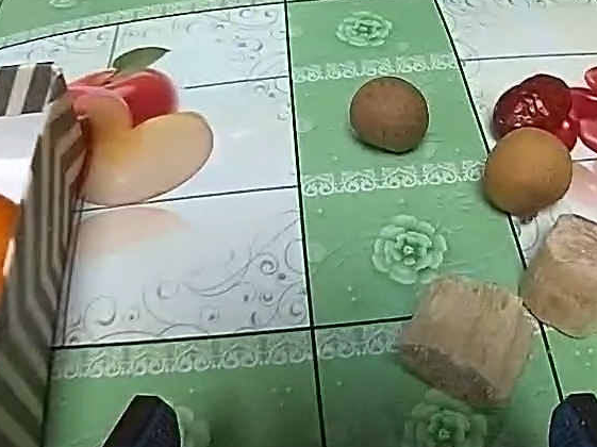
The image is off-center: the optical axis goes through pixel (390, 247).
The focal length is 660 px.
- Express the location of the red date relative to the camera as a 3D vector in centimeters, with the axes being x right, y down, z forward.
= (5.1, -3.8, 18.8)
- In the camera's frame, with x right, y down, z forward, what is the (x, y, z) position of the kiwi in centimeters?
= (0.7, -3.3, 18.5)
